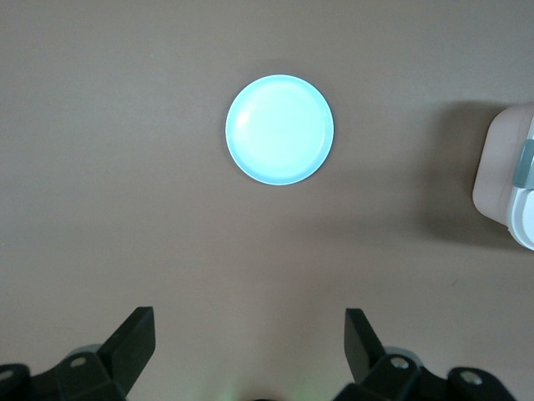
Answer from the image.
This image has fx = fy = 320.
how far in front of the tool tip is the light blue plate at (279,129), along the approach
Around 16.4in.
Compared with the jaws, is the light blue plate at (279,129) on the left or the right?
Right.
